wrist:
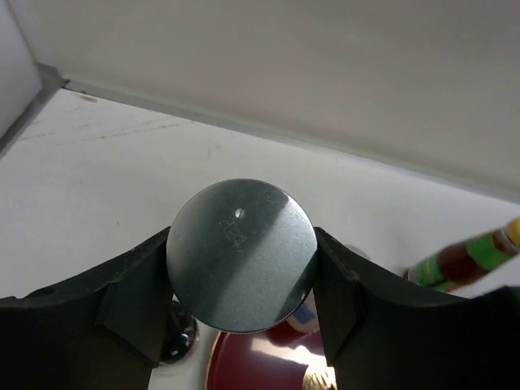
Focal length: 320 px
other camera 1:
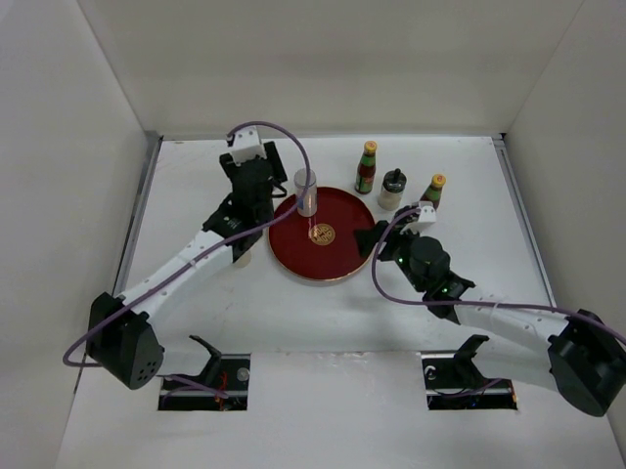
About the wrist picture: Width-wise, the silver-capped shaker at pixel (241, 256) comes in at 6 centimeters.
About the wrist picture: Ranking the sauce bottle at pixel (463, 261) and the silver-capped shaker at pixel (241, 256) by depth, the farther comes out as the sauce bottle.
